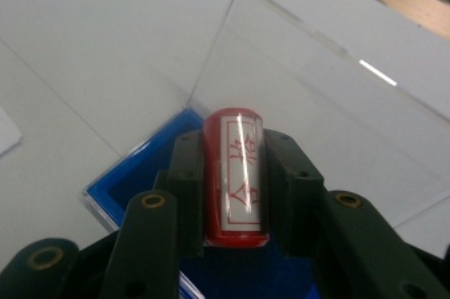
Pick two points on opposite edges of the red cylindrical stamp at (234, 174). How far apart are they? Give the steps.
Actual size ~ 4.3 cm
Endpoints: (232, 108), (237, 245)
Size in pixels = sqrt((237 - 232)**2 + (245 - 108)**2) = 137 px
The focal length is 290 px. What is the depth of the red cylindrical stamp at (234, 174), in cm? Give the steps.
Distance from the camera = focal length * actual size / size in pixels = 290 * 4.3 / 137 = 9.1 cm
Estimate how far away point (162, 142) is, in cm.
18.2
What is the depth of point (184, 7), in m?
0.264
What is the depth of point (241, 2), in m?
0.256
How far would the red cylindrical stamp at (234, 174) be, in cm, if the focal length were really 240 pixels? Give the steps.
Distance from the camera = focal length * actual size / size in pixels = 240 * 4.3 / 137 = 7.5 cm
